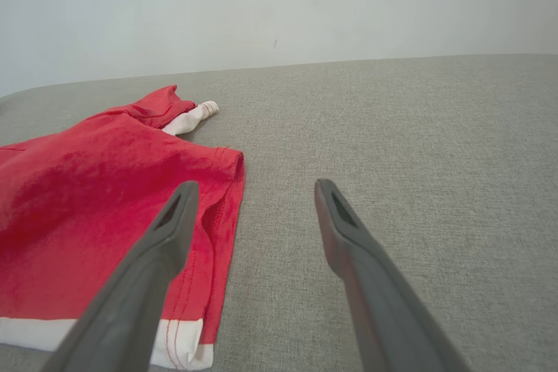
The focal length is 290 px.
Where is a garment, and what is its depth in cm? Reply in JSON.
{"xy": [18, 223], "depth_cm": 19.6}
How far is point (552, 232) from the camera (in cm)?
16.4
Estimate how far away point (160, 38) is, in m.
0.627
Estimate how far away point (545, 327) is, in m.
0.133
